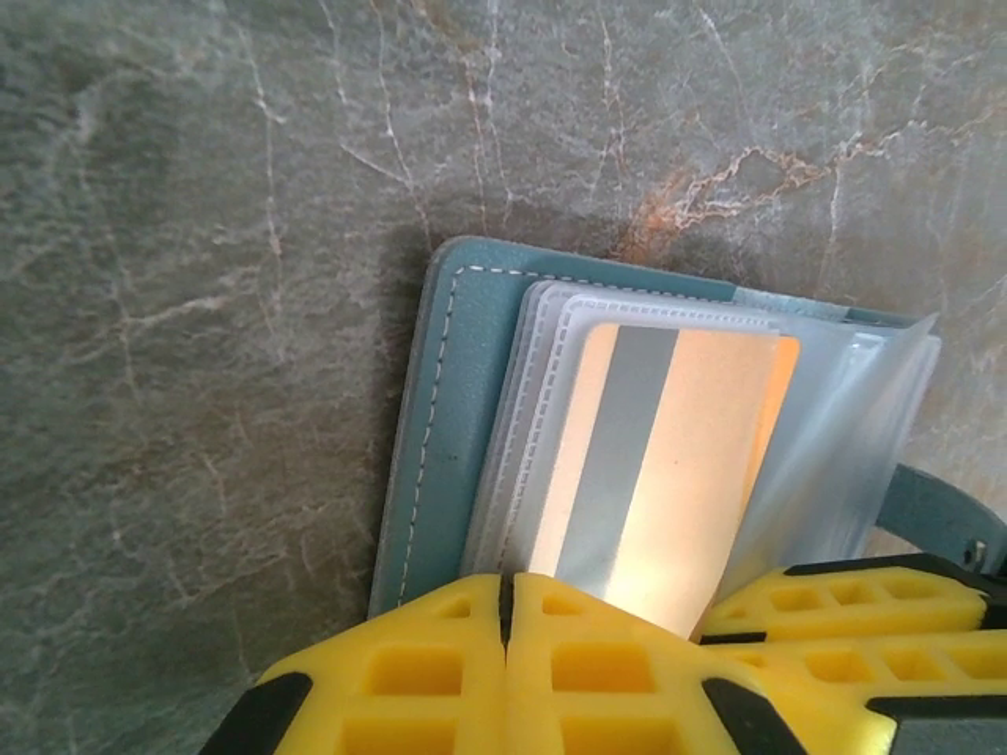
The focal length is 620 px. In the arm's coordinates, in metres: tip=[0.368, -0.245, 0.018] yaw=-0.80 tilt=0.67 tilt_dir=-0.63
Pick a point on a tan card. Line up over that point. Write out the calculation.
Tan card: at (661, 456)
Spot straight below the gripper: (467, 576)
Gap right in the image ≈ 0.031 m
Gap up in the image ≈ 0.016 m
Image right, in the arm's axes = (cos(yaw), sin(yaw)) = (cos(-0.80), sin(-0.80)) = (0.697, -0.717)
Image up, in the arm's axes = (-sin(yaw), cos(yaw)) = (0.717, 0.697)
Move = gap right × image right + gap up × image up = 0.031 × (0.697, -0.717) + 0.016 × (0.717, 0.697) = (0.033, -0.011) m
Goal = tip + move = (0.368, -0.245) + (0.033, -0.011) = (0.401, -0.256) m
Distance to move = √(0.033² + (-0.011)²) = 0.035 m
Lined up already (within 0.02 m)? 0.035 ≥ 0.02, so no
